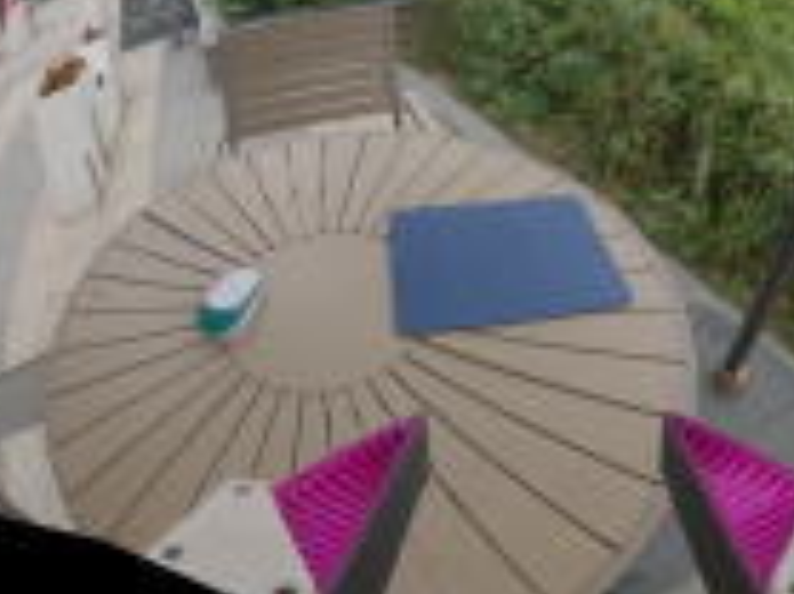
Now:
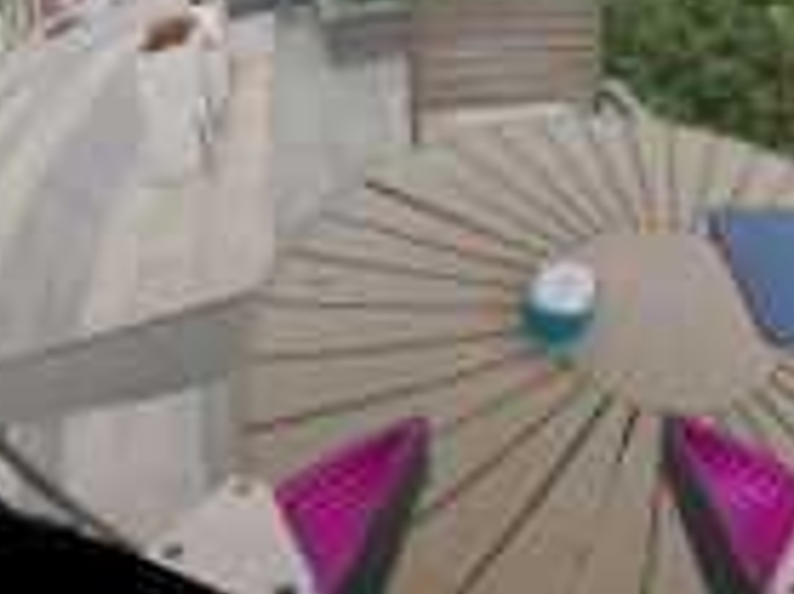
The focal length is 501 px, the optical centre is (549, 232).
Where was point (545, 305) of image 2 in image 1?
[213, 306]
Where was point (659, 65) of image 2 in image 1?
[508, 64]
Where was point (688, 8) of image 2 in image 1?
[540, 4]
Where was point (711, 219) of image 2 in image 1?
[393, 222]
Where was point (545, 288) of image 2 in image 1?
[217, 292]
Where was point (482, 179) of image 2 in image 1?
[220, 204]
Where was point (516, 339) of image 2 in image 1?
[199, 333]
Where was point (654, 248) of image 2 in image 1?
[329, 252]
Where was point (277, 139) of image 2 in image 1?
[158, 168]
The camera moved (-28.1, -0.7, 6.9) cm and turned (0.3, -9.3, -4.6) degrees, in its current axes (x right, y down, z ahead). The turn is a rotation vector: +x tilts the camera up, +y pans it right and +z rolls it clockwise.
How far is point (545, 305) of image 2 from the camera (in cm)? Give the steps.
Same point in image 1: (213, 306)
Lens distortion: too large to triangulate
Estimated depth ≈ 41.0 cm
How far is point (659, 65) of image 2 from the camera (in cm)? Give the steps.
Same point in image 1: (508, 64)
Lens distortion: too large to triangulate
Estimated depth ≈ 237.5 cm
